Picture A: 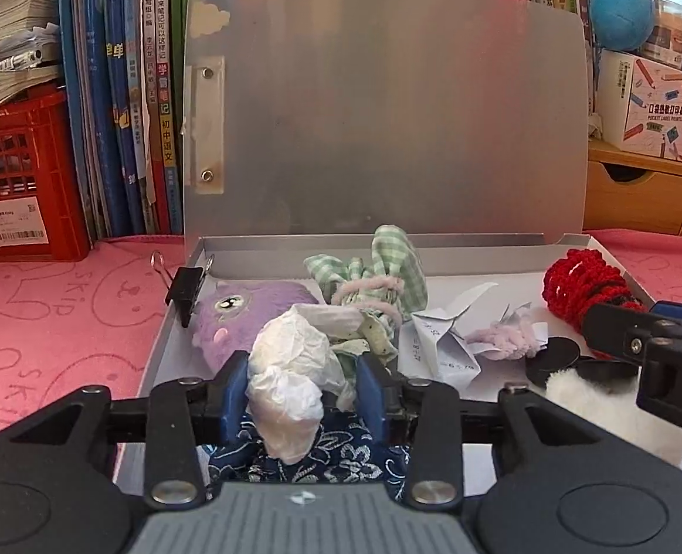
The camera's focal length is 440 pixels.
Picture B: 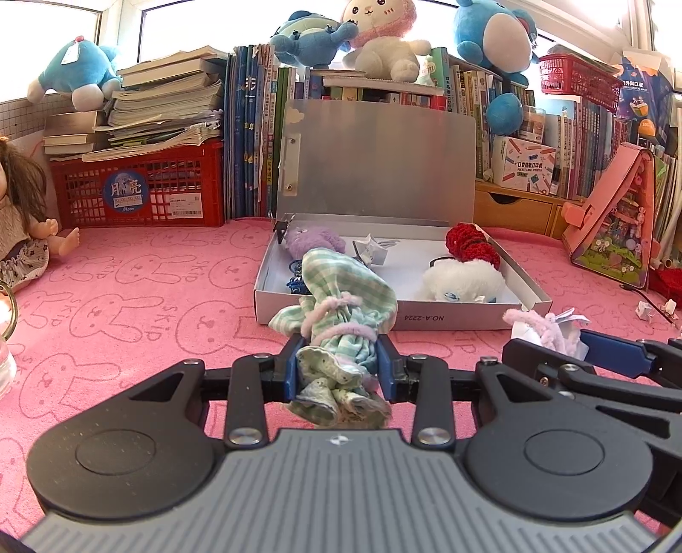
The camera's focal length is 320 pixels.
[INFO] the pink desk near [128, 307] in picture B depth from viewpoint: 27.6 centimeters
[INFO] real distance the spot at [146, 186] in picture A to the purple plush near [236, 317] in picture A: 17.3 centimeters
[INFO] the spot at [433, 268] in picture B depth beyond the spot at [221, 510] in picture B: 28.7 centimeters
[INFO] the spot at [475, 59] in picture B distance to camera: 46.2 centimeters
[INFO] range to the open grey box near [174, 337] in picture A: 21.4 centimeters
